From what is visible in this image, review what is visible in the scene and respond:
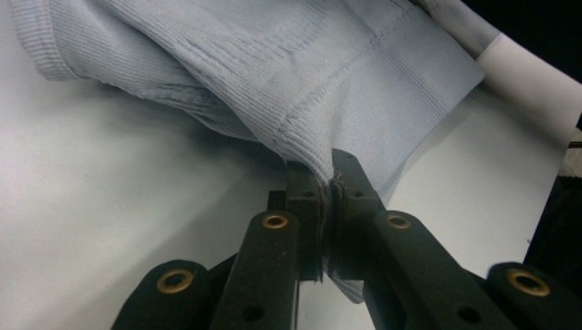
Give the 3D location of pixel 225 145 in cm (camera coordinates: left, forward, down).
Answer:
(3.1, 14.3, -1.0)

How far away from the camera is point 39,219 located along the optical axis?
0.358ft

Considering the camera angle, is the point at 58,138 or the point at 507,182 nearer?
the point at 58,138

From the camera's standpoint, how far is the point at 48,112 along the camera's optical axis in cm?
12.6

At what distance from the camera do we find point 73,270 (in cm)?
10.5

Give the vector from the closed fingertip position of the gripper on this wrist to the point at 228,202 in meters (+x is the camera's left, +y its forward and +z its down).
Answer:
(0.037, 0.018, 0.009)

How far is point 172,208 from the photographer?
124mm

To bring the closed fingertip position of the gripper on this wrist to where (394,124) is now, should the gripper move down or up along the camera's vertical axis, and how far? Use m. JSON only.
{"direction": "up", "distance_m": 0.031}

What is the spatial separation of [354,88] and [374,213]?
10.0cm

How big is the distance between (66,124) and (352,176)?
12.1cm

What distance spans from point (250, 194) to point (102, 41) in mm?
79

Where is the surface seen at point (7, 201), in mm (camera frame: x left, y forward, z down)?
(104, 109, 13)

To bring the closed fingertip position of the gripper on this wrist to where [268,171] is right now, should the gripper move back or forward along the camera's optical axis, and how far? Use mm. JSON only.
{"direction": "forward", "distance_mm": 28}

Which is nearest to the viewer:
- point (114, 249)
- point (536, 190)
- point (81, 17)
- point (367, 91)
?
point (81, 17)

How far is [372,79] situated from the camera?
172 mm

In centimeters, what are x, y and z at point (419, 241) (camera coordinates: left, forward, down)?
(-2.9, 6.6, 1.7)

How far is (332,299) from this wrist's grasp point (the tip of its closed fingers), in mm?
52

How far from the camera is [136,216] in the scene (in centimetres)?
11.9

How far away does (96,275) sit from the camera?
107 mm

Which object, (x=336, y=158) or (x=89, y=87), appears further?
(x=89, y=87)

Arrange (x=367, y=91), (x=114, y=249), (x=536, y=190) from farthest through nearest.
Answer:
(x=536, y=190) > (x=367, y=91) > (x=114, y=249)

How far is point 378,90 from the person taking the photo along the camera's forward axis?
6.76 inches

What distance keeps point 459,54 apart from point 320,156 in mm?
167

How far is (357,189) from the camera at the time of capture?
0.087 meters

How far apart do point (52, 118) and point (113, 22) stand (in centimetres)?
5.9

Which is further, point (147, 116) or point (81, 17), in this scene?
point (147, 116)

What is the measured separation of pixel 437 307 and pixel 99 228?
0.117 m
